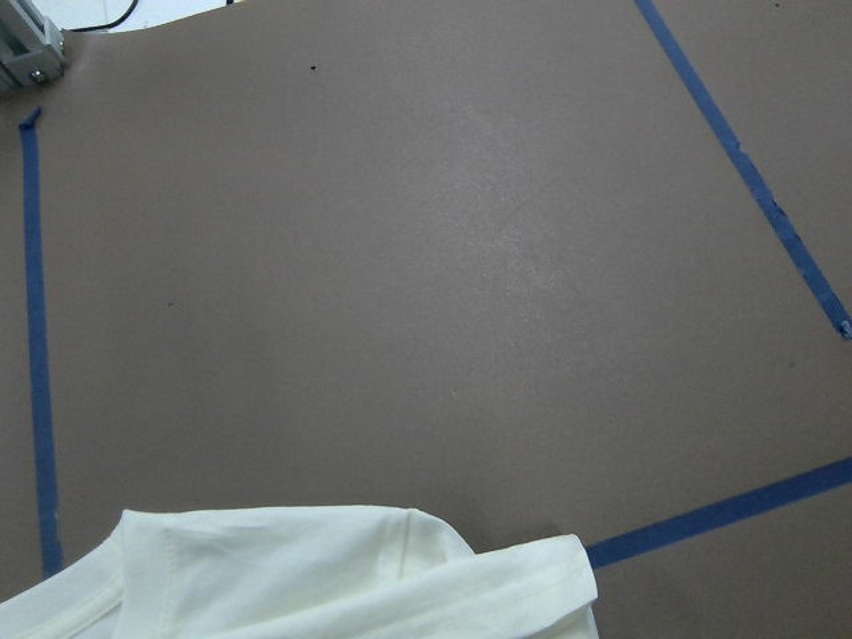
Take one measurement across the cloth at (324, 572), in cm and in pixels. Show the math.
Real size ≈ 23.9 cm
Edge pixels: (60, 572), (591, 572)
Apparent size = 591 - 60 = 531 px
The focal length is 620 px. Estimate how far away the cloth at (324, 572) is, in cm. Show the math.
Depth = focal length * real size / apparent size = 620 * 23.9 / 531 = 27.9 cm
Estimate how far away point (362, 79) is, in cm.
38.6
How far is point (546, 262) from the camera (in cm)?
32.6
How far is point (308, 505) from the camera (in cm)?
28.8
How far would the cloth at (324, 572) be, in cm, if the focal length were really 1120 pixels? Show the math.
Depth = focal length * real size / apparent size = 1120 * 23.9 / 531 = 50.4 cm
